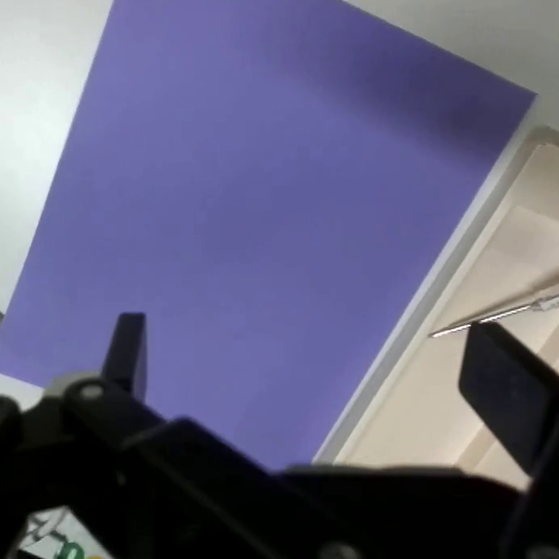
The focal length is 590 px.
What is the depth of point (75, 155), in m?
0.408
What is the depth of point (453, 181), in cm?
38.0
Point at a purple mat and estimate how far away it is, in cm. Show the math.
Position in the image: (243, 180)
Edges: (64, 148), (426, 274)
Size in the image = √((426 - 64)² + (274 - 148)²) = 383 px
Physical size ≈ 26.3 cm
Distance = focal length × physical size / size in the image = 590 × 26.3 / 383 = 40.5 cm
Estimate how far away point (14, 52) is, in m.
0.391
